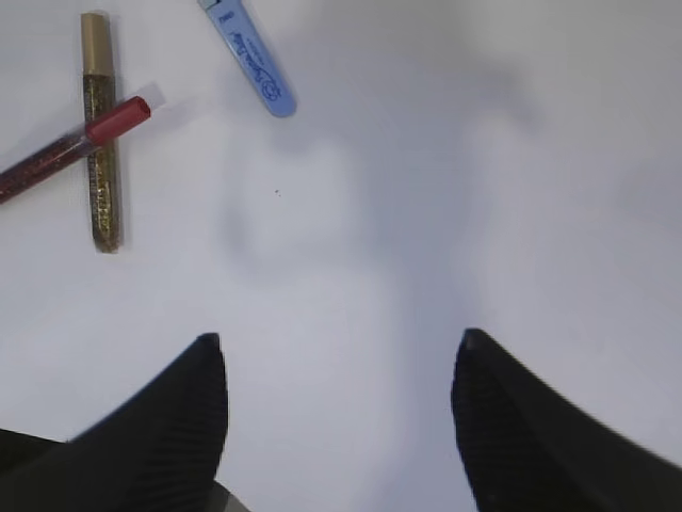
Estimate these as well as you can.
* **the gold glue pen located at 102,181 z-depth (millimetres):** 292
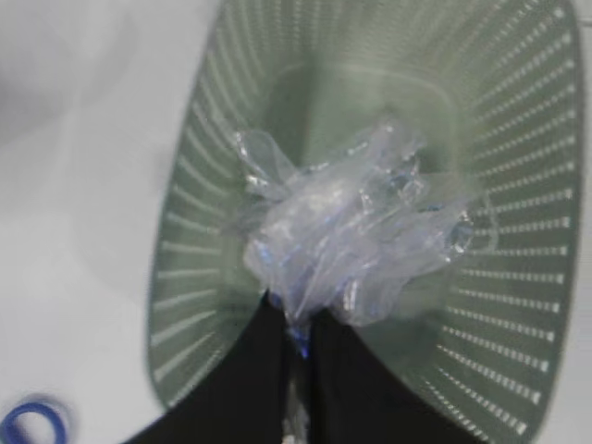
* **the spot at pixel 129,149 z-depth (millimetres):** 262
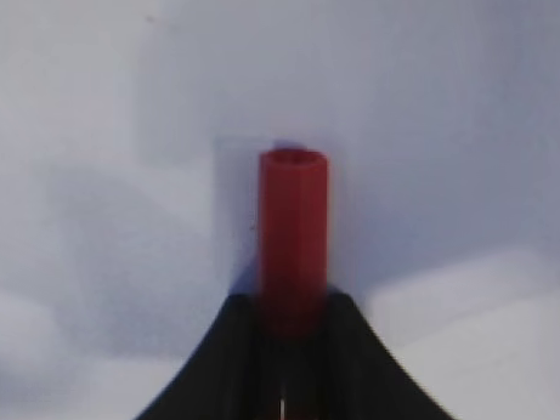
* **the red glue located at 290,237 z-depth (millimetres):** 106
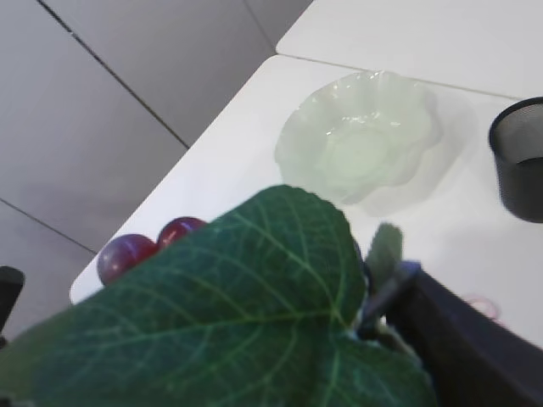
* **the pale green plate located at 361,147 z-depth (millimetres):** 619
